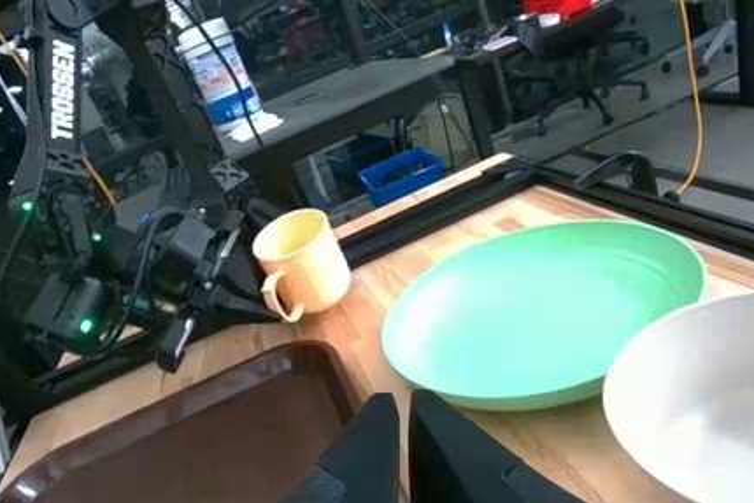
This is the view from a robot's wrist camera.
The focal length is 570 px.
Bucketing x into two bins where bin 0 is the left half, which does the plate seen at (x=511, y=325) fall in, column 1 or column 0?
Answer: Column 1
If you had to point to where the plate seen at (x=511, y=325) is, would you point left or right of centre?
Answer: Right
